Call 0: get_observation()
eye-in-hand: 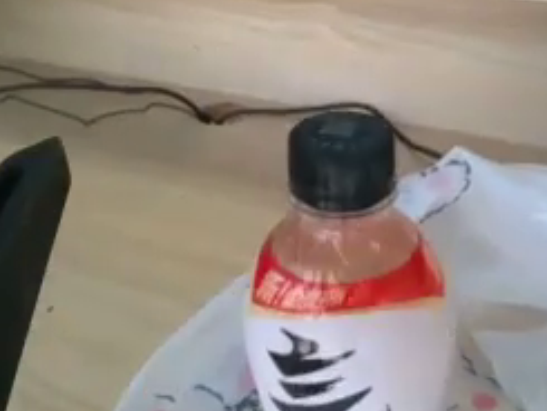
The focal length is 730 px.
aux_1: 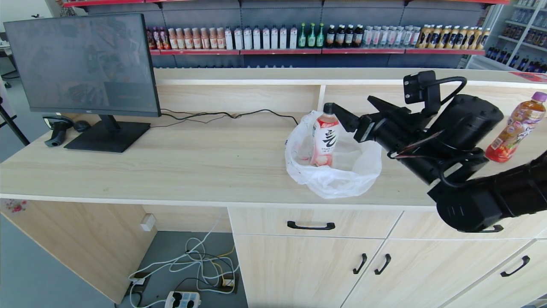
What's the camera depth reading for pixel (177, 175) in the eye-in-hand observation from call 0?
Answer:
55.9cm.
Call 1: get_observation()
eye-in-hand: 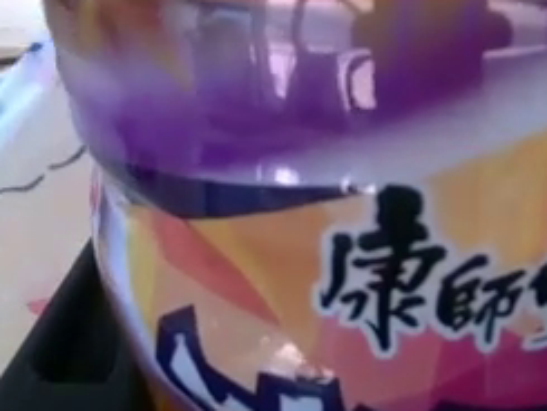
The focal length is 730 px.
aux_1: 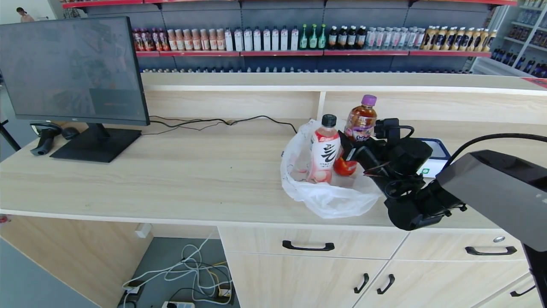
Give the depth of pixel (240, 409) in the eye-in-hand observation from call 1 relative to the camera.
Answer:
7.4cm.
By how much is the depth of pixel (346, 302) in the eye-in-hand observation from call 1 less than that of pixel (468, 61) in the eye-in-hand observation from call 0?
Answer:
48.1cm.
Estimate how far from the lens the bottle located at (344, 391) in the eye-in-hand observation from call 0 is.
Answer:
17.6cm.
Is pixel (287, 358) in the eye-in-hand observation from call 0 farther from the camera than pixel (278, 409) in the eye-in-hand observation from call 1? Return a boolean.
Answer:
True
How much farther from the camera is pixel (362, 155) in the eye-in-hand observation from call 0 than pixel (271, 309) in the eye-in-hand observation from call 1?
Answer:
9.8cm.
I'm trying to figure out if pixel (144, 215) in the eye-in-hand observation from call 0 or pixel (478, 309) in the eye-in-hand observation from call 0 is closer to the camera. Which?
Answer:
Pixel (478, 309) in the eye-in-hand observation from call 0.
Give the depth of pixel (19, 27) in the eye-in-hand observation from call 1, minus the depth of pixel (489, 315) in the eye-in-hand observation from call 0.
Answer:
8.9cm.
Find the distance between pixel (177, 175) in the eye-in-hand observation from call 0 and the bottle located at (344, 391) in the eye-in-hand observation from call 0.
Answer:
39.9cm.
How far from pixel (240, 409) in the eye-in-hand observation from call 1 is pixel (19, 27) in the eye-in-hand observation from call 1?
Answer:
45.4cm.
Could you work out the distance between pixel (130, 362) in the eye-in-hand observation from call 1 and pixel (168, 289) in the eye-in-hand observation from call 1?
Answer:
1.8cm.
